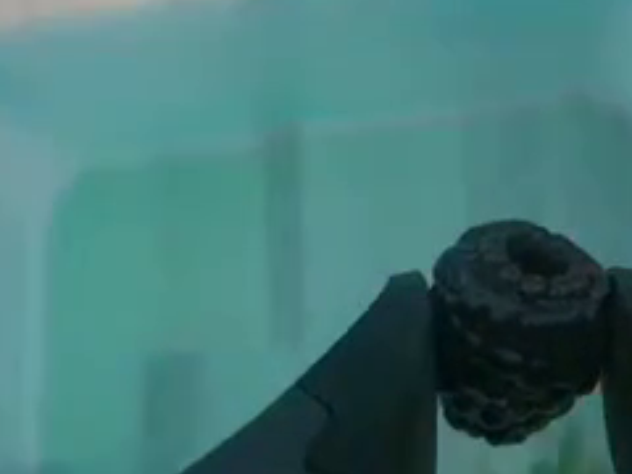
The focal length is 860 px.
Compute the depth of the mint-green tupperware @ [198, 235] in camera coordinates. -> Around 23.8 centimetres.
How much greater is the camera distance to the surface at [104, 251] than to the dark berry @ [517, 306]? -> About 15.4 centimetres further away.
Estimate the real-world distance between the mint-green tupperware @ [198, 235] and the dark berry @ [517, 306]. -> About 15.5 centimetres.
